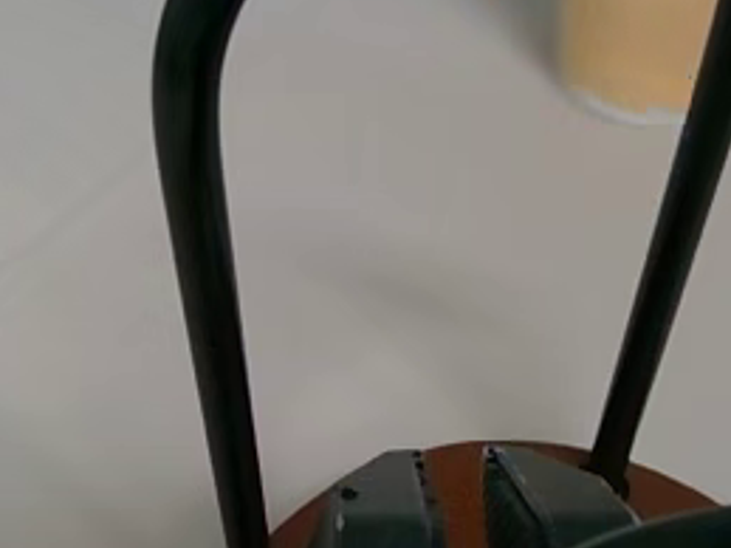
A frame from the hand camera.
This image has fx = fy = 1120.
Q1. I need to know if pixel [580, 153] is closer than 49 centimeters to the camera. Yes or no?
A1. Yes.

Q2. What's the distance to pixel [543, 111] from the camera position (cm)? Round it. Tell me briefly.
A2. About 33 centimeters.

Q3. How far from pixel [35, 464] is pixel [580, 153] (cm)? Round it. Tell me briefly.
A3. Best guess: 17 centimeters.

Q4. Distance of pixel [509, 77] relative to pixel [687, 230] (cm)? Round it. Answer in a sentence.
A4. It comes to 21 centimeters.

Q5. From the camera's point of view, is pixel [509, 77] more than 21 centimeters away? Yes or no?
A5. Yes.

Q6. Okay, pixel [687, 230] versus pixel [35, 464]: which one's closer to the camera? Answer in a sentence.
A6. That's pixel [687, 230].

